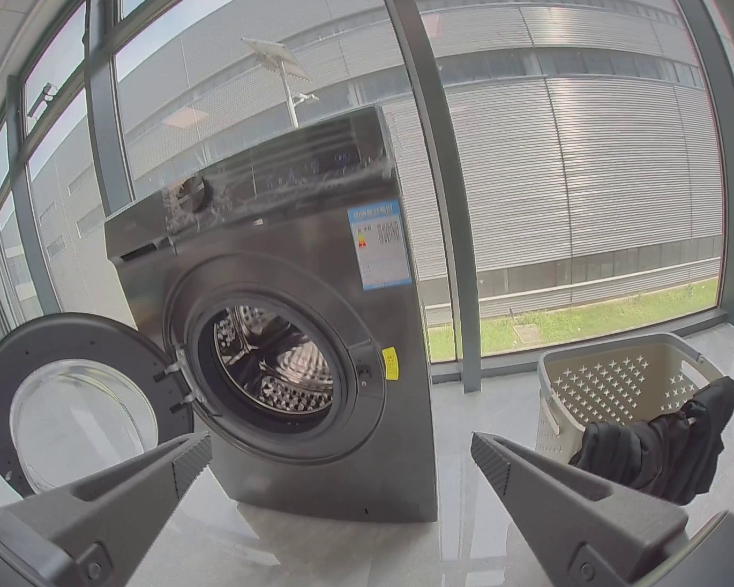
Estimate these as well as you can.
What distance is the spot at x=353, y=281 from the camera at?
The spot at x=353, y=281 sits about 38.1 centimeters away.
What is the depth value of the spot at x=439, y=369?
Maybe 111.1 centimeters.
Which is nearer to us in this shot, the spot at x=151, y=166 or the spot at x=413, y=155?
The spot at x=413, y=155 is closest.
